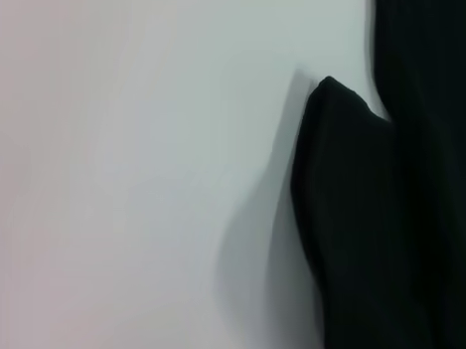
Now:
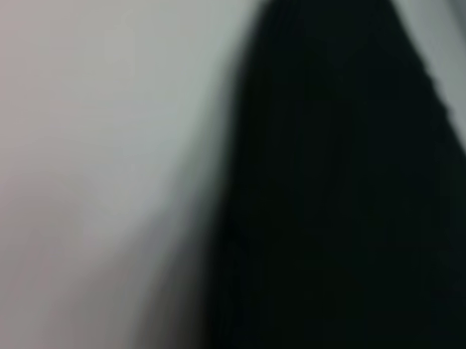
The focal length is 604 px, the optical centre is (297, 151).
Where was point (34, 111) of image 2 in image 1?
[228, 96]
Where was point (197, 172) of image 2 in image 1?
[369, 98]
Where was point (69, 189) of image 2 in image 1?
[273, 151]
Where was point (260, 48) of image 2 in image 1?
out of view
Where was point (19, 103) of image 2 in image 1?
[216, 94]
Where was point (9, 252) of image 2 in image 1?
[247, 215]
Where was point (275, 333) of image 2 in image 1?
out of view
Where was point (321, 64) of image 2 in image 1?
out of view
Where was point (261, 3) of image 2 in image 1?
out of view
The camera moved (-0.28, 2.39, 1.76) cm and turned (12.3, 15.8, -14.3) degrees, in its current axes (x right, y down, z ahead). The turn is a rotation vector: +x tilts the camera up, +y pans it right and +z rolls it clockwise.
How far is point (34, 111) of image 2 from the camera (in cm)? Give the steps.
Same point in image 1: (228, 96)
Lens distortion: small
With the camera's turn undone = (228, 96) rotated by (-12.3, -15.8, 14.3) degrees = (51, 188)
Parallax in y = 188 − 111 = 77 px
Pixels from centre = 188 − 151 = 37 px
Depth = (focal length × move down − pixels from centre × move ahead) / parallax = (604 × 2.39 − 37 × 1.76) / 77 = (1443.56 − 65.12) / 77 = 1378.44 / 77 = 17.9 cm
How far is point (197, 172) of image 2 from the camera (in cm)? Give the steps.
Same point in image 1: (369, 98)
Lens distortion: small
With the camera's turn undone = (369, 98) rotated by (-12.3, -15.8, 14.3) degrees = (197, 226)
Parallax in y = 226 − 172 = 54 px
Pixels from centre = 226 − 151 = 75 px
Depth = (focal length × move down − pixels from centre × move ahead) / parallax = (604 × 2.39 − 75 × 1.76) / 54 = (1443.56 − 132) / 54 = 1311.56 / 54 = 24.3 cm
